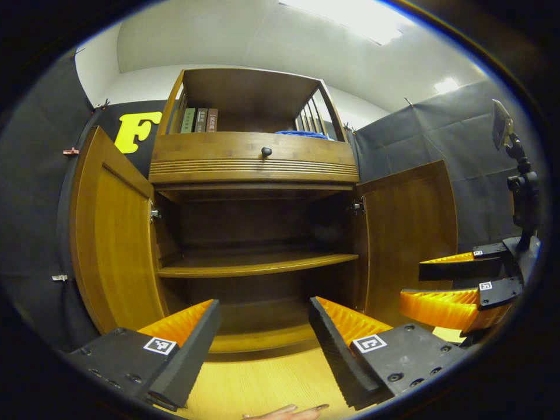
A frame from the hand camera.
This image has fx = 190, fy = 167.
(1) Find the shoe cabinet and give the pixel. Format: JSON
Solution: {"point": [255, 169]}
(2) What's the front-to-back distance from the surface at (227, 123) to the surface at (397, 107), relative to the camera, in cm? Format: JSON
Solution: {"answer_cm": 125.4}
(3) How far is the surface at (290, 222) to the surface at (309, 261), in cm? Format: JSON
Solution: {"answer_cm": 35.6}
